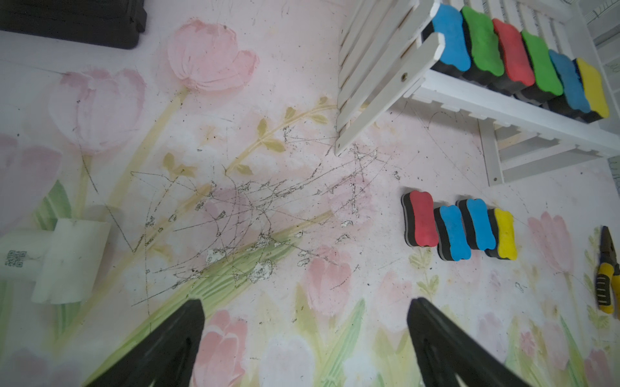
**Question:** Looking down the gripper's axis, how far ahead of the tips is the black case seen at (108, 23)? Round it.
**Answer:** 21 centimetres

**Question:** the move, not forward, that aims the claw at the black case seen at (108, 23)? Round it.
**Answer:** left: 20 centimetres, then up: 13 centimetres

